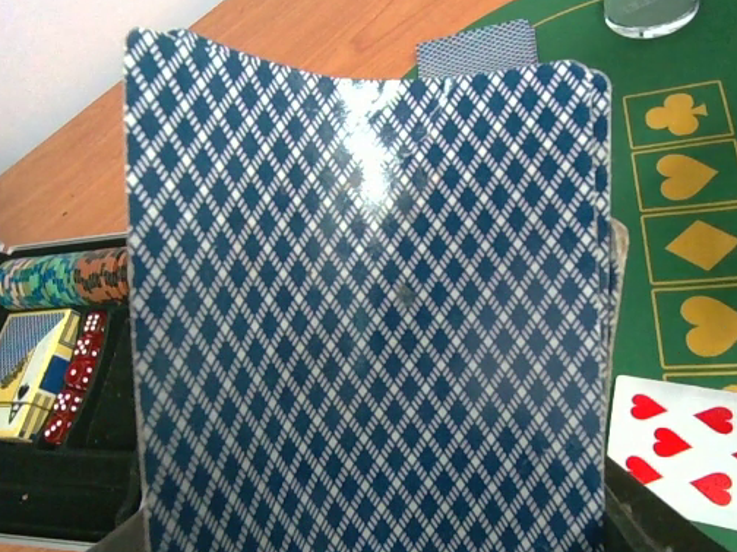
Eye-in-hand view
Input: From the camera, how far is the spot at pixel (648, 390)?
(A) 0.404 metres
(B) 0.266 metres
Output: (B)
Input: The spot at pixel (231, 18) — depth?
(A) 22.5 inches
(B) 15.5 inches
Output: (A)
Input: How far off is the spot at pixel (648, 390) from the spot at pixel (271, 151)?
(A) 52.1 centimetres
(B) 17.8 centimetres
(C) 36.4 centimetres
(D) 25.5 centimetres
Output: (D)
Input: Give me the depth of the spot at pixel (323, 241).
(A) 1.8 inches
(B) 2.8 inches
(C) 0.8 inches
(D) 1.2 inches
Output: (B)
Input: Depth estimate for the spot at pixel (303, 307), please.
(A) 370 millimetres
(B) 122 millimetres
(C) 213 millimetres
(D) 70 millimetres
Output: (D)
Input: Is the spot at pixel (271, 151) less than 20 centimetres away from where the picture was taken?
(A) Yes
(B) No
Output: (A)
